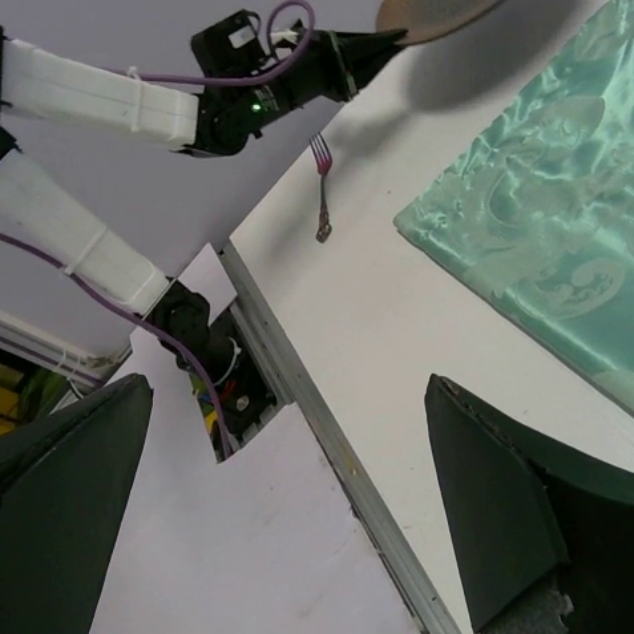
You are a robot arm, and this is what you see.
The arm's lateral step to align the jaws with the cloth near (x=602, y=226) is 23.9 centimetres to the right.
Looking through the camera, the cloth near (x=602, y=226) is about 41.3 centimetres away.
